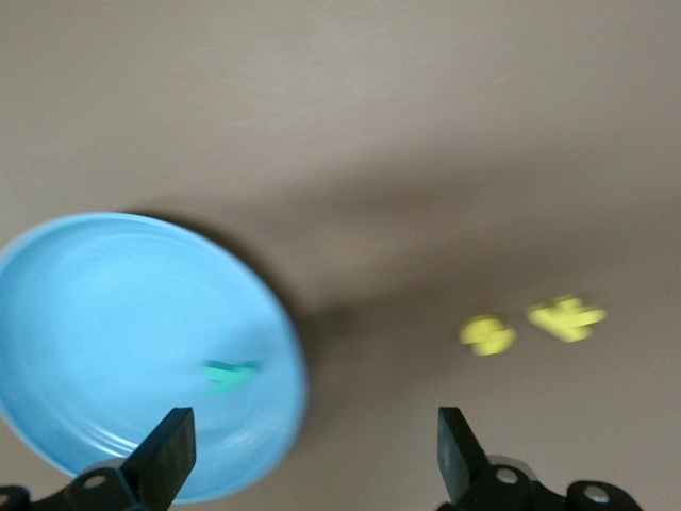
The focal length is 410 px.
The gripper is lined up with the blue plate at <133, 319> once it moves 0.121m to the left and 0.017m up.
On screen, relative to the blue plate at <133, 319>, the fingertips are lower.
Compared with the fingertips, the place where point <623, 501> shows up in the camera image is lower.
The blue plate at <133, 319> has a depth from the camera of 0.255m.
